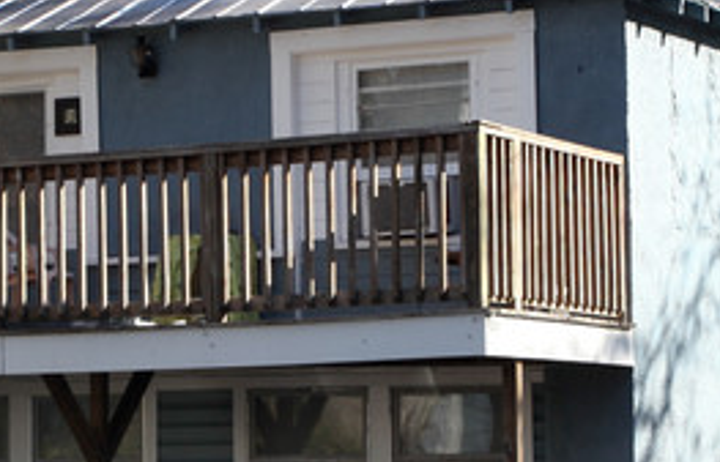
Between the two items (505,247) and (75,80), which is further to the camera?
(75,80)

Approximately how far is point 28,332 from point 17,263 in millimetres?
637

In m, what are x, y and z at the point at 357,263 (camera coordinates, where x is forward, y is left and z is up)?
(15.21, 0.02, -0.21)

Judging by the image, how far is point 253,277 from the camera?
15201 millimetres

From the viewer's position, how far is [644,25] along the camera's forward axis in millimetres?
17095

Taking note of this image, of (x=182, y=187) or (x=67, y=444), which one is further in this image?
(x=67, y=444)

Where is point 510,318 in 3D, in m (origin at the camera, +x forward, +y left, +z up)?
(14.73, -0.92, -0.54)

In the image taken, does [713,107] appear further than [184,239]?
Yes

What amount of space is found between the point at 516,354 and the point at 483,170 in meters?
1.19

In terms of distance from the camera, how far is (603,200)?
16.2 metres

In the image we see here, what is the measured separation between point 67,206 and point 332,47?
2.42m

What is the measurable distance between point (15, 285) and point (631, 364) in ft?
13.9

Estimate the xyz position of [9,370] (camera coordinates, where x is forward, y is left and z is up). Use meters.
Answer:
(15.73, 2.31, -0.92)

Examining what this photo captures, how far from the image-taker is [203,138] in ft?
58.6

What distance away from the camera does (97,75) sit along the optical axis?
59.7 feet

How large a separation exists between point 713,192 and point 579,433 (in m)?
2.57

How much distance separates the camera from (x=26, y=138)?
18.6 meters

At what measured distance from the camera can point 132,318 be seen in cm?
1544

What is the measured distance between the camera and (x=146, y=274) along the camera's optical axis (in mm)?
15315

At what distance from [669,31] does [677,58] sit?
247mm

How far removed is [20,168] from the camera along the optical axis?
15744mm
